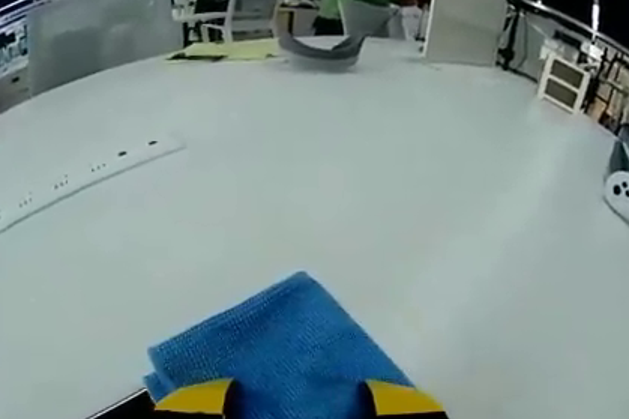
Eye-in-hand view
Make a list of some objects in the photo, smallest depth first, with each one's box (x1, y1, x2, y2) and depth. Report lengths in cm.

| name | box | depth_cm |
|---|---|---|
| gray curved plastic object | [278, 33, 366, 72] | 52.1 |
| white office chair | [339, 0, 407, 41] | 111.0 |

